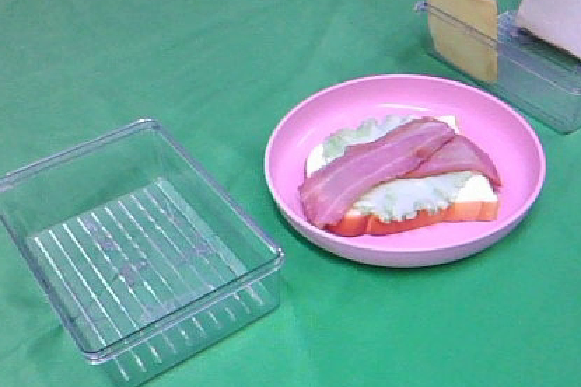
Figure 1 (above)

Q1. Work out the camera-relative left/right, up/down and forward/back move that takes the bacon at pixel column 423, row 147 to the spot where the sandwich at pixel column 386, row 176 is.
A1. left by 2.8 centimeters, down by 2.3 centimeters, back by 1.0 centimeters

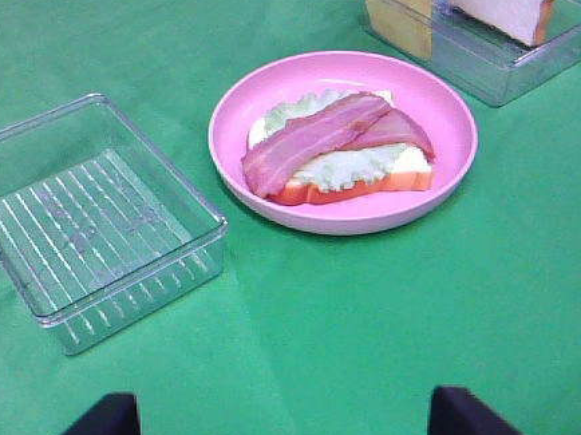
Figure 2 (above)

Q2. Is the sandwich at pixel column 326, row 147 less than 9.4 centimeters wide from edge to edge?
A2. no

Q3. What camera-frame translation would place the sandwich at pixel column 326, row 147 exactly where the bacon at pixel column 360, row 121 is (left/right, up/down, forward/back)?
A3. right by 2.8 centimeters, up by 2.3 centimeters, forward by 1.0 centimeters

